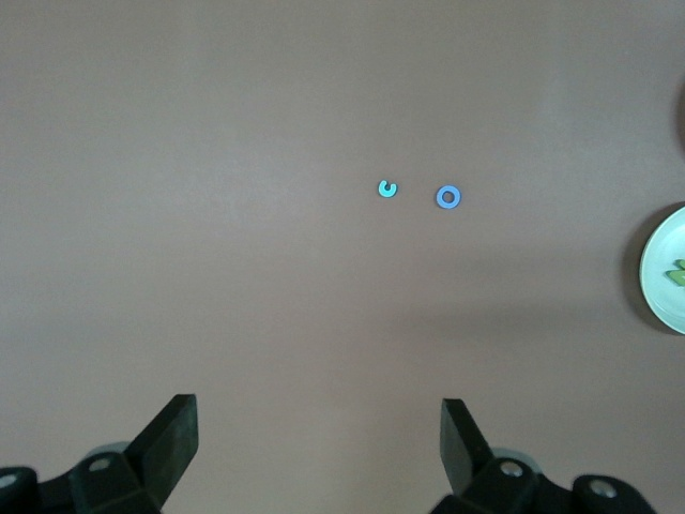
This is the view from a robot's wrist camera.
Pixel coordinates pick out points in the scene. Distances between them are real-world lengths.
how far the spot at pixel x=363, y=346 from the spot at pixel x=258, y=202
about 268 mm
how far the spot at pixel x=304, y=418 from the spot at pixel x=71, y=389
about 381 mm
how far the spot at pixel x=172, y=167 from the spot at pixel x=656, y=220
about 713 mm
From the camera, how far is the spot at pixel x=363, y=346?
about 634 mm
